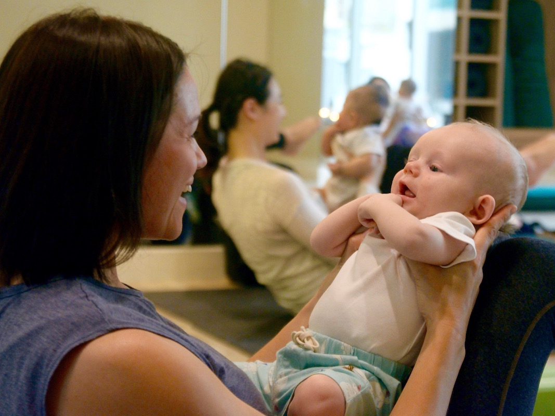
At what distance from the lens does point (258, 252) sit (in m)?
2.65

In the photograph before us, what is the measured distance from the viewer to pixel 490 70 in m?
5.59

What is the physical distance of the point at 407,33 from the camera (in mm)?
4264

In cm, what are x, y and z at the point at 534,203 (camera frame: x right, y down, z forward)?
(164, -3, 389)

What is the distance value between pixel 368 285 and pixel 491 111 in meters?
5.04

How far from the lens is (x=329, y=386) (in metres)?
0.90

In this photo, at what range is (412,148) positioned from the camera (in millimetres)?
1118

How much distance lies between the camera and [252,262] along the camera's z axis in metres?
2.72

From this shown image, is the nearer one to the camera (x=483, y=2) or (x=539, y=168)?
(x=539, y=168)

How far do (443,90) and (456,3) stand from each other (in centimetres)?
128

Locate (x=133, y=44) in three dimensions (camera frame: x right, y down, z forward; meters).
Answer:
(-0.17, -0.19, 0.73)

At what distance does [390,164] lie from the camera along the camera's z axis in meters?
2.45

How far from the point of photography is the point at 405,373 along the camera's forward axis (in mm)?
1001

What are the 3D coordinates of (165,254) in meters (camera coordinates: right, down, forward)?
(-0.63, 0.26, 3.45)

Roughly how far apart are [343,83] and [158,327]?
3485mm

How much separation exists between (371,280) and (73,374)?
52 cm

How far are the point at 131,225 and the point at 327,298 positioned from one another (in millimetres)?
421

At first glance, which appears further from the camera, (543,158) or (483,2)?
(483,2)

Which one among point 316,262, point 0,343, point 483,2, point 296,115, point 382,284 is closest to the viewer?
point 0,343

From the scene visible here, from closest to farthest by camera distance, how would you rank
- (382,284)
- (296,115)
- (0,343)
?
1. (0,343)
2. (382,284)
3. (296,115)

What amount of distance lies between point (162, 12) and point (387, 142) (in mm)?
1149

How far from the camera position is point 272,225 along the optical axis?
8.29ft
